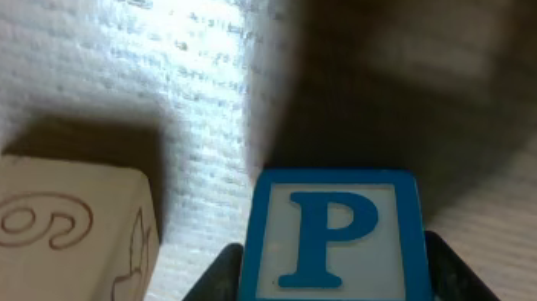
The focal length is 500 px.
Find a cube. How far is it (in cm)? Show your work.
Location: (335, 295)
Edges: (242, 271), (427, 271)
Apparent size = 427 − 242 = 185 px
Physical size ≈ 2.9 cm
Depth = focal length × physical size ÷ apparent size = 500 × 2.9 ÷ 185 = 7.8 cm
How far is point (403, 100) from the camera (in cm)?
8.4
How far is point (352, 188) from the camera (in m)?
0.09
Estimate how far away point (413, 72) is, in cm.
8.0
